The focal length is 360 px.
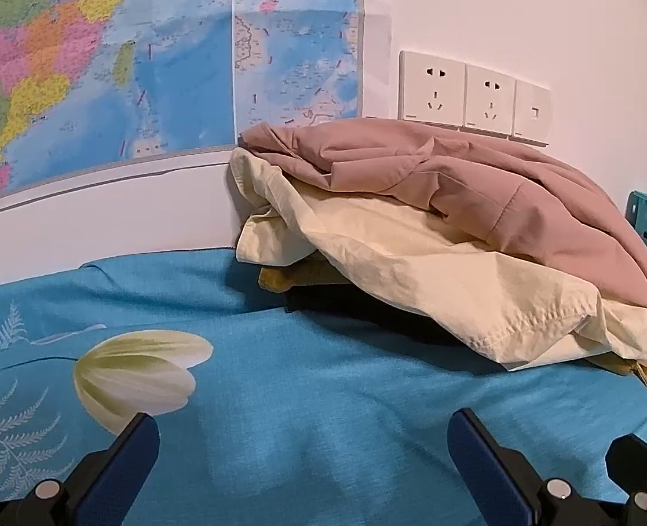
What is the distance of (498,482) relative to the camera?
0.069 metres

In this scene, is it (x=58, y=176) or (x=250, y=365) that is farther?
(x=58, y=176)

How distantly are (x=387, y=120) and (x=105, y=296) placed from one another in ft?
1.762

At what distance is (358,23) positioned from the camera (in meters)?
0.553

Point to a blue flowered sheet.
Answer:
(300, 495)

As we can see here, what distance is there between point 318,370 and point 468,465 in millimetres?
278

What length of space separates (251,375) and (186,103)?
47.4cm

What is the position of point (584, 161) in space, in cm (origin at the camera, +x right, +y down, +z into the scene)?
(77.7, -32.9, 83.1)

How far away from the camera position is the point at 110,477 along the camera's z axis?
0.212ft

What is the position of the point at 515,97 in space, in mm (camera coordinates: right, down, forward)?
(449, -401, 686)

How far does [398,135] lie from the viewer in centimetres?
52.2

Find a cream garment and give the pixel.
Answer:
(416, 268)

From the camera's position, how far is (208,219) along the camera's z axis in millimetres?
629

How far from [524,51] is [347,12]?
0.451 m

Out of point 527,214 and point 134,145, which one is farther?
point 134,145

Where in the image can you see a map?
[39,59]

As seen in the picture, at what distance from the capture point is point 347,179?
0.466 m

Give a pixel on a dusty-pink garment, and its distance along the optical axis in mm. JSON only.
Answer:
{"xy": [485, 175], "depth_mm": 407}

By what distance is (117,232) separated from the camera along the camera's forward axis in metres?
0.578

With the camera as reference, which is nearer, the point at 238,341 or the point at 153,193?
the point at 238,341

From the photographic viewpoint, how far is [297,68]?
1.871ft
